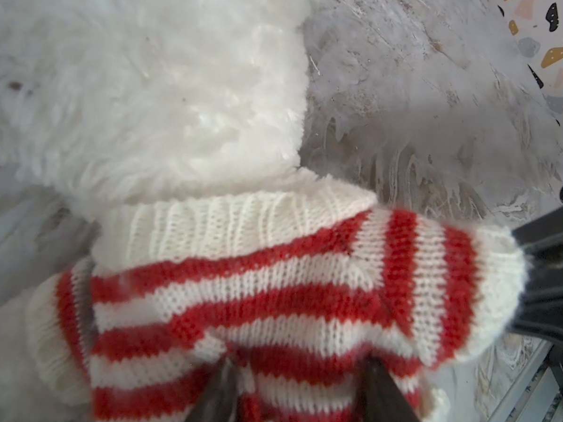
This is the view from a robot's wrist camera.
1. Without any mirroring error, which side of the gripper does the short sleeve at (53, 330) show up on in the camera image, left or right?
left
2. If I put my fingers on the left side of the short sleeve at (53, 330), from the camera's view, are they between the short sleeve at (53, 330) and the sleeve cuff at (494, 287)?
no
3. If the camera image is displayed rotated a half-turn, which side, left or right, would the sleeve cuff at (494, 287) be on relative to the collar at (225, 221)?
left
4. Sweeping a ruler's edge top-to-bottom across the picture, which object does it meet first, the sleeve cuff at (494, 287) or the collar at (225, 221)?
the collar
